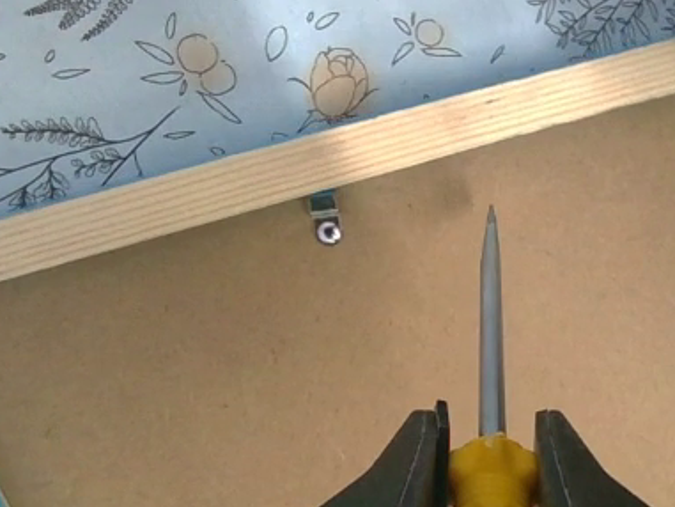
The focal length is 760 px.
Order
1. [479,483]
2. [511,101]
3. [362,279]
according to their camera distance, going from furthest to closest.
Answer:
1. [362,279]
2. [511,101]
3. [479,483]

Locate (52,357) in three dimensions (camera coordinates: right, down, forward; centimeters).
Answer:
(-8.0, 3.1, 23.9)

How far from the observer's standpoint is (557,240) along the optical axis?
8.82 inches

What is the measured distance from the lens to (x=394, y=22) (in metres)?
0.222

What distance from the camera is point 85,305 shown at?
0.773ft

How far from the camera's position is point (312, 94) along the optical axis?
22.8 centimetres

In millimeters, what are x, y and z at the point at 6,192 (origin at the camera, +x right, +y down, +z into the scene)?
(-89, -16, 236)

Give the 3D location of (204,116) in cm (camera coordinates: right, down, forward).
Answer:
(-3.5, -3.8, 23.0)

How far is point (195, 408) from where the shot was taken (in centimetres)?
24.1

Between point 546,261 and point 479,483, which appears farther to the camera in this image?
point 546,261

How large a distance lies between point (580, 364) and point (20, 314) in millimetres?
165

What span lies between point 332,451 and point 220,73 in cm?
11.6

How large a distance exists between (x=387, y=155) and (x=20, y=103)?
9.9cm

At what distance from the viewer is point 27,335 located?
0.238m

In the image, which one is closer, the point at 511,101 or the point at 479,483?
the point at 479,483

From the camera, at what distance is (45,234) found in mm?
224

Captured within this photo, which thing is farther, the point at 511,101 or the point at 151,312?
the point at 151,312

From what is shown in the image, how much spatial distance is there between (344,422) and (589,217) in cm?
9.8

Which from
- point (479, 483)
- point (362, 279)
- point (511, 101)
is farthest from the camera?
point (362, 279)

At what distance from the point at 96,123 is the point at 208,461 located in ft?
0.339

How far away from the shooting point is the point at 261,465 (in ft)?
0.798

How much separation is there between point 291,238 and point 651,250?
4.28 inches

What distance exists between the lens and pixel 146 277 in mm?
233
